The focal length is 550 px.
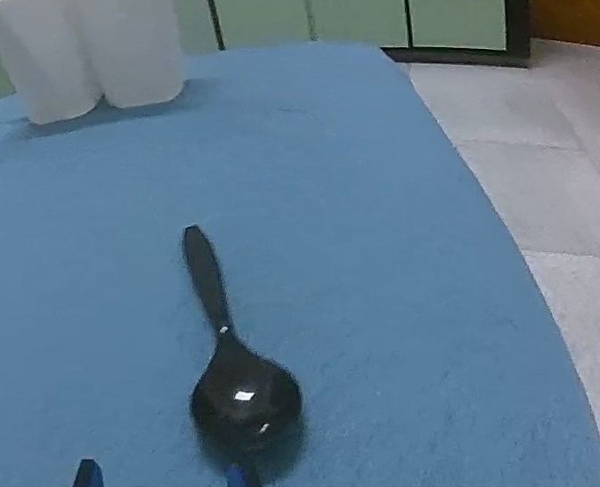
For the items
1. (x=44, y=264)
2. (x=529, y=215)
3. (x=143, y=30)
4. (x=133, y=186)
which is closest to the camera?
(x=44, y=264)

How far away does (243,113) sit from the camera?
14.97 inches

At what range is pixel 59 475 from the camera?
15.4 centimetres

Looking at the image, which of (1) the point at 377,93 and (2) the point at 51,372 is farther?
(1) the point at 377,93

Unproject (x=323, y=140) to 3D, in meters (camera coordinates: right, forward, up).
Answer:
(0.016, 0.334, 0.063)

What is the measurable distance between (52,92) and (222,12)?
1.779 m

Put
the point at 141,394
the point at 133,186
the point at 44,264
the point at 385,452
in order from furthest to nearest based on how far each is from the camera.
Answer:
the point at 133,186
the point at 44,264
the point at 141,394
the point at 385,452

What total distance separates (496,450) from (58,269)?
211mm

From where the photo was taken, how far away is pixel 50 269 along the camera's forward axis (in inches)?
9.86

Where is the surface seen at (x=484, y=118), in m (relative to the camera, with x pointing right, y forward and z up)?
(0.570, 1.569, 0.384)

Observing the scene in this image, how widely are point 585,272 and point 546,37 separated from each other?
1.824 metres

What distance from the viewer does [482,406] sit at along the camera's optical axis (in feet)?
0.557

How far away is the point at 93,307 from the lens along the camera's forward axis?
0.223m

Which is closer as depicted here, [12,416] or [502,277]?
[12,416]

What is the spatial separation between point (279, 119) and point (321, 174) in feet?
0.279

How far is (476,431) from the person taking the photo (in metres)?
0.162

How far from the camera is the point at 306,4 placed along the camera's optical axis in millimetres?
1951

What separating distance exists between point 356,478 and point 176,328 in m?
0.095

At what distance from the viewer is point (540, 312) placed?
0.202m

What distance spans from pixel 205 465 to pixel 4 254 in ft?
0.603

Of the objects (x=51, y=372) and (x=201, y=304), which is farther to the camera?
(x=201, y=304)

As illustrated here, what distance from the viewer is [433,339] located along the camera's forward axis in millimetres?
196

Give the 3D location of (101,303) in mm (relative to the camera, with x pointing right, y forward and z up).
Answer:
(-86, 225, -25)
